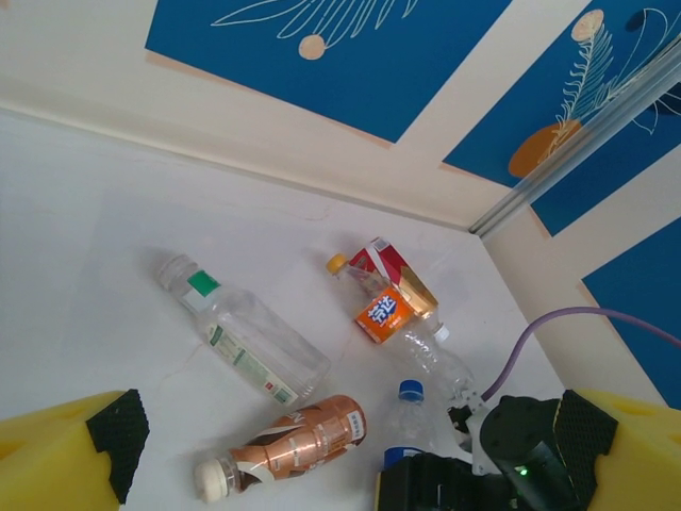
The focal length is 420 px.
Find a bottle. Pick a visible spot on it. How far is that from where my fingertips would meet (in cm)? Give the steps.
Where the fingertips would meet: pixel (348, 410), depth ~ 9.4 cm
Bottle: pixel (272, 357), depth ~ 41.7 cm
Forward = object depth - fingertip depth = 41.7 - 9.4 = 32.3 cm
Right of the fingertips ~ -7.0 cm
Down from the fingertips ~ 6.7 cm
Straight-line distance = sqrt(forward**2 + right**2 + down**2) = sqrt(32.3**2 + (-7.0)**2 + 6.7**2) = 33.7 cm
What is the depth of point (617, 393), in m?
0.773
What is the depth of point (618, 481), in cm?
7.4
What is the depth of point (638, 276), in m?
0.774
